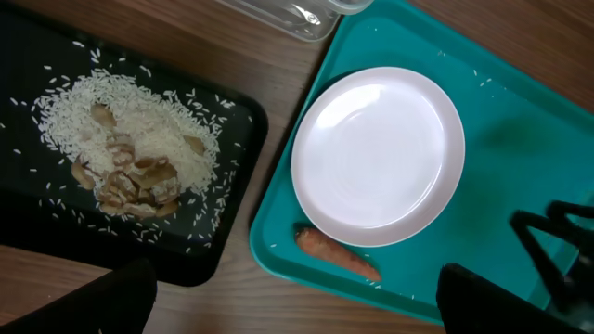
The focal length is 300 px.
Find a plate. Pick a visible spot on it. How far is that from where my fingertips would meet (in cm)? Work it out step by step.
Where the fingertips would meet: pixel (294, 274), depth: about 9.5 cm
Plate: pixel (378, 153), depth: about 32.1 cm
Ahead = object depth - fingertip depth = 32.1 - 9.5 = 22.6 cm
Right of the fingertips: about 8.7 cm
Down from the fingertips: about -4.9 cm
Total distance = sqrt(ahead^2 + right^2 + down^2) = sqrt(22.6^2 + 8.7^2 + (-4.9)^2) = 24.7 cm
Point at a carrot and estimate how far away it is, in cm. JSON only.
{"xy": [337, 253], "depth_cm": 32.0}
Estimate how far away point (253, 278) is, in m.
0.34
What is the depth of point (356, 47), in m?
0.29
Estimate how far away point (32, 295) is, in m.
0.30
